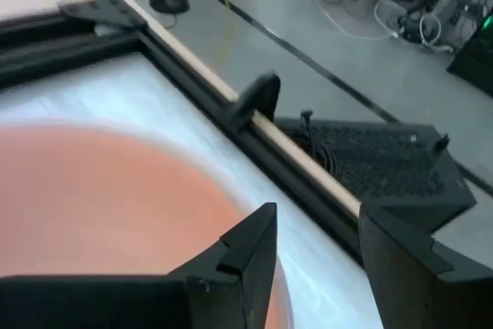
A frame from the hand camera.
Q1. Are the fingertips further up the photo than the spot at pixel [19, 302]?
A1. Yes

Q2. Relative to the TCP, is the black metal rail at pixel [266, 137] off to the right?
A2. No

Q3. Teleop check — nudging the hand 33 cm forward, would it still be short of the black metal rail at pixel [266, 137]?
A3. No

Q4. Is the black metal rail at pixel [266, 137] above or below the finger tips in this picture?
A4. Above

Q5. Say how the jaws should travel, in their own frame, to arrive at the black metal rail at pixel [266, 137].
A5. 3.2 cm to the left; 2.5 cm down; 20.4 cm forward

